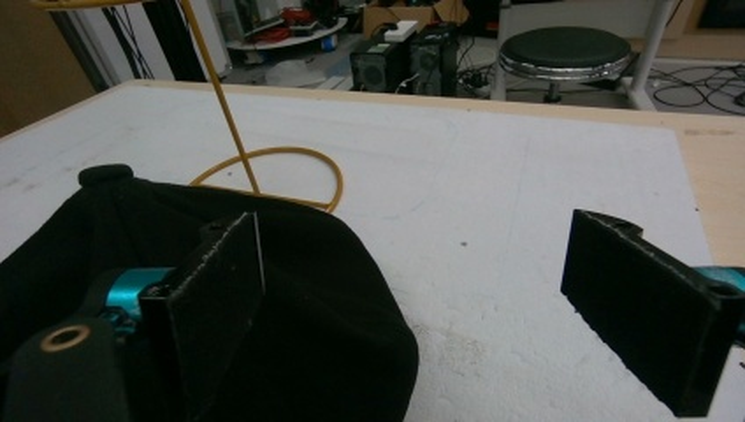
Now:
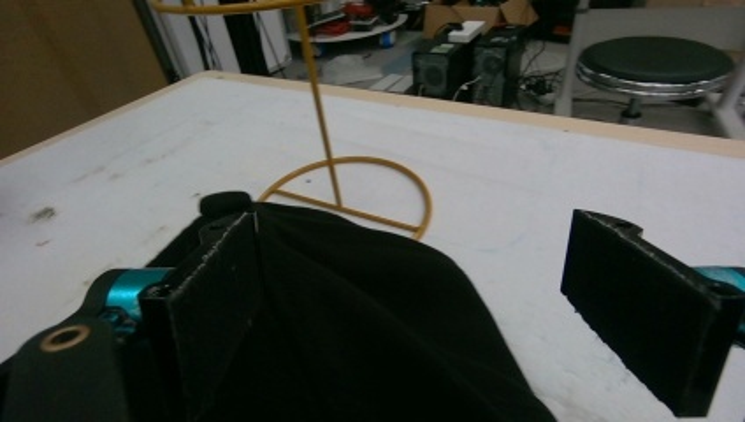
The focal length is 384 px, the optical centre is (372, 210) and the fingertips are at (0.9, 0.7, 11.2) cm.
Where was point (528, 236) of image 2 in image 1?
[427, 202]
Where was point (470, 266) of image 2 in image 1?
[373, 233]
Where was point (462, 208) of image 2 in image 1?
[371, 184]
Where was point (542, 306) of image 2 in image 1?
[434, 259]
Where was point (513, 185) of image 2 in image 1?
[418, 160]
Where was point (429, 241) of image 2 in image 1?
[338, 215]
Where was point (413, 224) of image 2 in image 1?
[324, 201]
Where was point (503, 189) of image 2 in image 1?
[409, 164]
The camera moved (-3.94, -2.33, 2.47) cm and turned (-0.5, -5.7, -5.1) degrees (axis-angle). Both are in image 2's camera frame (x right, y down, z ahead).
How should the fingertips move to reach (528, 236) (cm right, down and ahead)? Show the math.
In image 1: (427, 202)
Lens distortion: small
With the camera's turn undone = (427, 202) rotated by (0.5, 5.7, 5.1) degrees = (467, 205)
Disparity in x = 467 - 528 = -61 px
Pixels from centre = 467 - 372 = 95 px
Depth = (focal length * move right - pixels from centre * move ahead) / disparity = (384 * (-3.94) - 95 * 2.47) / (-61) = (-1512.96 - 234.65) / (-61) = -1747.61 / (-61) = 28.6 cm
Right of the camera = (x - centre x) * depth / focal length = (528 - 372) * 28.6 / 384 = 11.6 cm
Down from the camera = (y - centre y) * depth / focal length = (236 - 210) * 28.6 / 384 = 1.9 cm
Offset = (right, down, depth) - fingertips = (11.6, 1.9, 28.6) - (0.9, 0.7, 11.2) = (10.7, 1.2, 17.4) cm
Is that point where the fingertips would close? no
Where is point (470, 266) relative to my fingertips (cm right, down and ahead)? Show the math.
In image 1: (373, 233)
Lens distortion: small
With the camera's turn undone = (373, 233) rotated by (0.5, 5.7, 5.1) degrees = (409, 231)
Disparity in x = 409 - 470 = -61 px
Pixels from centre = 409 - 372 = 37 px
Depth = (focal length * move right - pixels from centre * move ahead) / disparity = (384 * (-3.94) - 37 * 2.47) / (-61) = (-1512.96 - 91.39) / (-61) = -1604.35 / (-61) = 26.3 cm
Right of the camera = (x - centre x) * depth / focal length = (470 - 372) * 26.3 / 384 = 6.7 cm
Down from the camera = (y - centre y) * depth / focal length = (266 - 210) * 26.3 / 384 = 3.8 cm
Offset = (right, down, depth) - fingertips = (6.7, 3.8, 26.3) - (0.9, 0.7, 11.2) = (5.8, 3.1, 15.1) cm
Is that point where the fingertips would close? no
